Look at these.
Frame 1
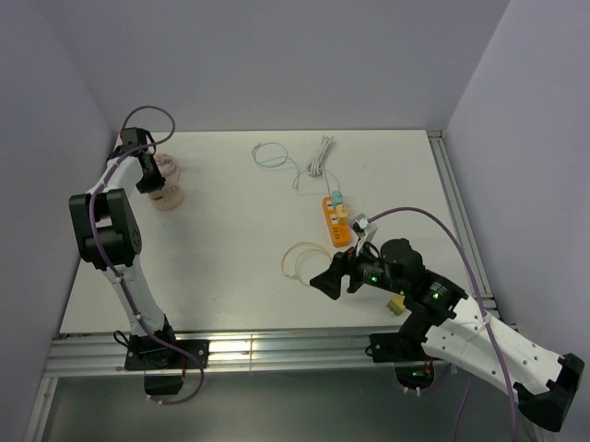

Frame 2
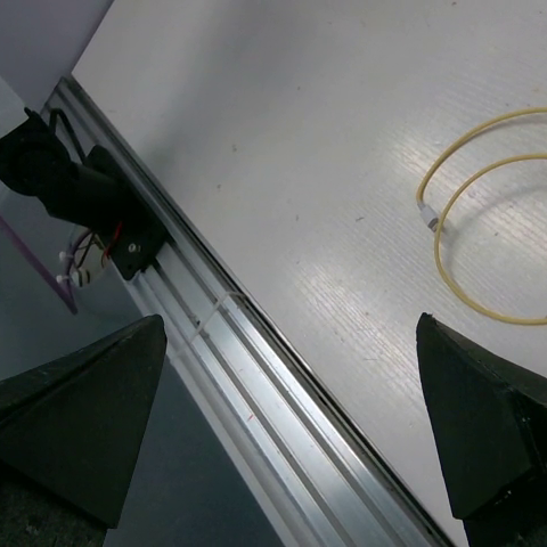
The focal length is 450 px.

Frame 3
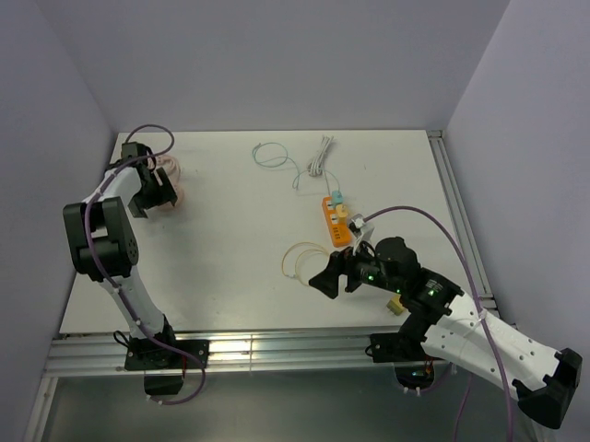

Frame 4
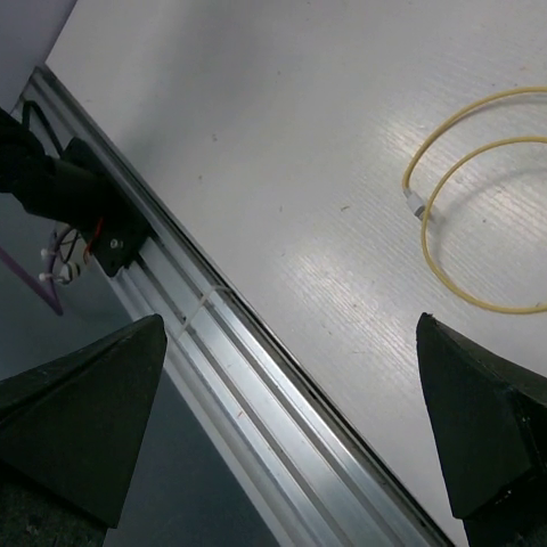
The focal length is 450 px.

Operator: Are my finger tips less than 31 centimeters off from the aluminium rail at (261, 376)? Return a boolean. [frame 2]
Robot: true
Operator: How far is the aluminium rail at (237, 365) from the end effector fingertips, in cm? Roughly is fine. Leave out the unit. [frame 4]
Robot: 23
